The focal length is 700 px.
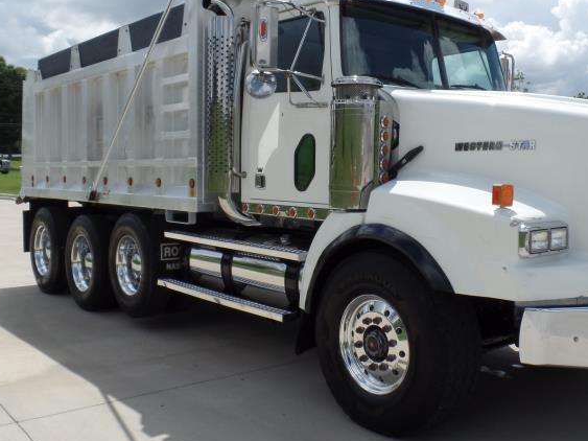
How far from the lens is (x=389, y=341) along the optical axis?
13.5ft

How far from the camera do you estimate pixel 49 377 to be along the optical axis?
548cm

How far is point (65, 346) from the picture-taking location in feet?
21.1

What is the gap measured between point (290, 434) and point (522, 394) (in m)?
1.81

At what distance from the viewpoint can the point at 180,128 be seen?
20.7 ft

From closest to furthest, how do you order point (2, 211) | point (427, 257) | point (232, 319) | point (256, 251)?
point (427, 257) → point (256, 251) → point (232, 319) → point (2, 211)

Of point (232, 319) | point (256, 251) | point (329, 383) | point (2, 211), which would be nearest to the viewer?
point (329, 383)

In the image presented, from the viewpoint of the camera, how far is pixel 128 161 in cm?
718

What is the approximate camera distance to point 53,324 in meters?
7.33

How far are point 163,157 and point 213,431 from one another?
304cm

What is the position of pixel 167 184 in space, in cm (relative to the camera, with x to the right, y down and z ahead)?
(-116, -33, 651)

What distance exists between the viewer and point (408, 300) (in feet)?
12.7

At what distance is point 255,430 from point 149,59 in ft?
12.6

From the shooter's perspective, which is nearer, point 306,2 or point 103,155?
point 306,2

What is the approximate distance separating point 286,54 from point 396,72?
2.85 ft

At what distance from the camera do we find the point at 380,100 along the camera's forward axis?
4389 millimetres

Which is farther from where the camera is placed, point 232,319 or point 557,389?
point 232,319

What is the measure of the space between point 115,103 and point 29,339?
2502mm

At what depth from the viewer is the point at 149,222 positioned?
690cm

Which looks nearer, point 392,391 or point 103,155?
point 392,391

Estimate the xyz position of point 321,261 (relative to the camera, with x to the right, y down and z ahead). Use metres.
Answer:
(0.18, 0.26, 4.47)

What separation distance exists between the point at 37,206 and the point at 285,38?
558 cm

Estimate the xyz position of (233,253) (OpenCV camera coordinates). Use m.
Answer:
(-0.50, 0.27, 5.83)
